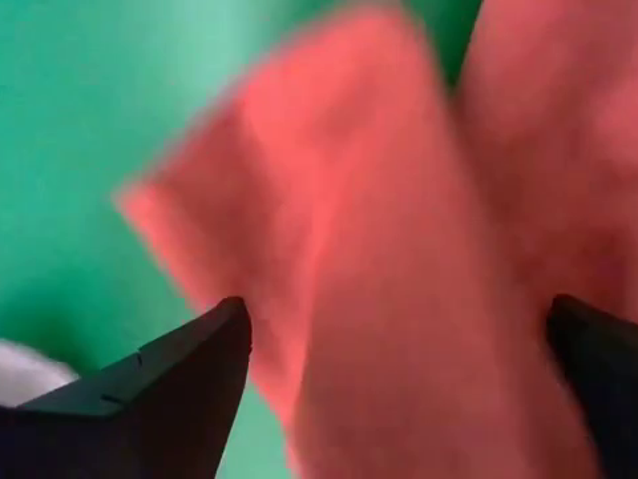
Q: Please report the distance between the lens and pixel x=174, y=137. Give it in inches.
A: 6.1
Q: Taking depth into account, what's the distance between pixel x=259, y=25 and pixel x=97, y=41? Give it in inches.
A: 2.2
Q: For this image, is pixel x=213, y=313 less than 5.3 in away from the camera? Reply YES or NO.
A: YES
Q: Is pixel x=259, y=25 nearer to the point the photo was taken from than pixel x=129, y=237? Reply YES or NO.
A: YES
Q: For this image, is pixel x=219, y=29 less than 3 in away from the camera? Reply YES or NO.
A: NO
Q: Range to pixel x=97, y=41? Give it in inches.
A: 6.0
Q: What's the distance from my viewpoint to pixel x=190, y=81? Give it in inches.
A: 5.9
